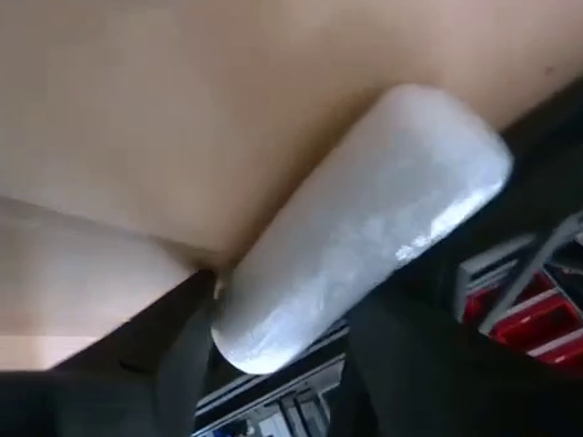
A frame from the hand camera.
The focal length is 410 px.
gap fingertips the white roll: 42 millimeters
